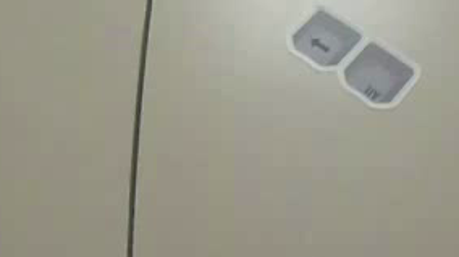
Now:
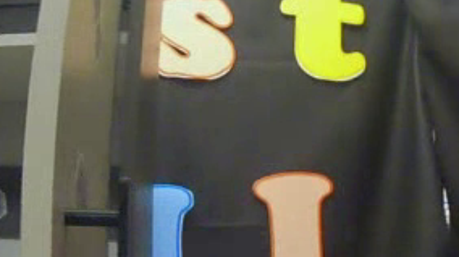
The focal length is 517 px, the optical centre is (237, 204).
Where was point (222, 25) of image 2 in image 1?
out of view
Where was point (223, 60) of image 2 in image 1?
out of view
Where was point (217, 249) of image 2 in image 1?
out of view
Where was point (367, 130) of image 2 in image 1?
out of view
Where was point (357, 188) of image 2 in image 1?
out of view
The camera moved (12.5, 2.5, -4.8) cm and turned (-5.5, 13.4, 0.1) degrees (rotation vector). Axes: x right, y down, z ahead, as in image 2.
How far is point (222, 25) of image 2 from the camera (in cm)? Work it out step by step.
Same point in image 1: out of view, so can't triangulate
Estimated depth ≈ 108.6 cm
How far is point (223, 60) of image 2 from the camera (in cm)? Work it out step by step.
Same point in image 1: out of view, so can't triangulate
Estimated depth ≈ 108.5 cm
